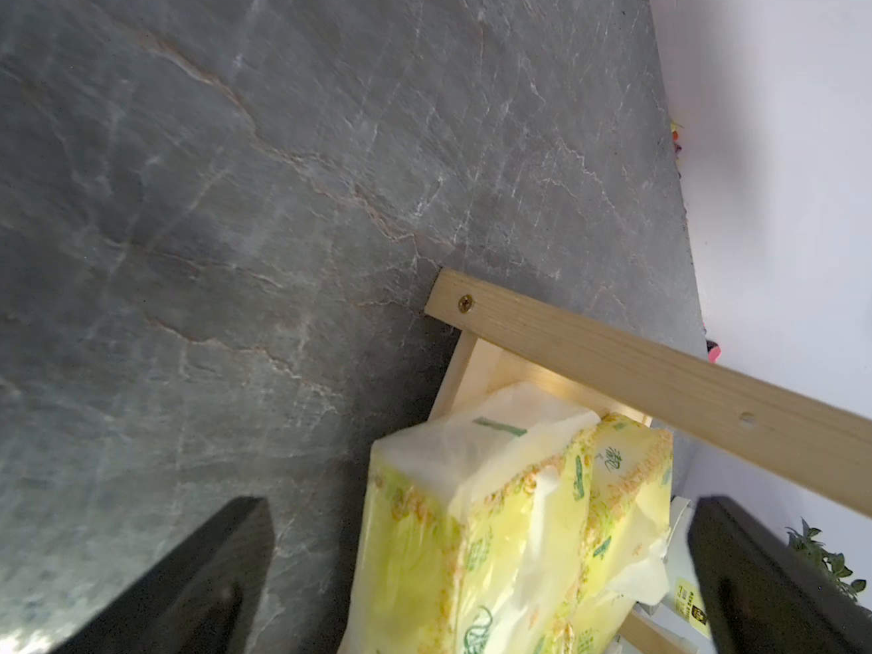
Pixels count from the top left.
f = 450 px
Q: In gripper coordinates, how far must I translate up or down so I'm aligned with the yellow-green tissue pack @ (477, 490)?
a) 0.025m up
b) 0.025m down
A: b) 0.025m down
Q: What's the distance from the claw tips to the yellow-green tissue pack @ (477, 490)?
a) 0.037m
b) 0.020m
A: a) 0.037m
